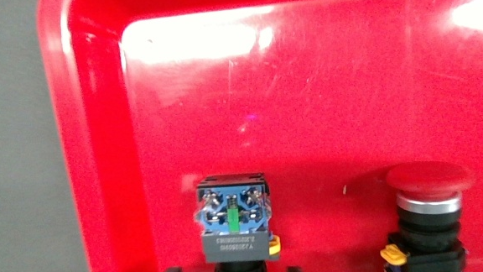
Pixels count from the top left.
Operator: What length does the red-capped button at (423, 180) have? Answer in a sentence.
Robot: Lengthwise, the red-capped button at (423, 180) comes in at around 0.045 meters.
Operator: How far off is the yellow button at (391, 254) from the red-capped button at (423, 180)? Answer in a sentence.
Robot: Taking depth into account, the red-capped button at (423, 180) and the yellow button at (391, 254) are 0.041 meters apart.
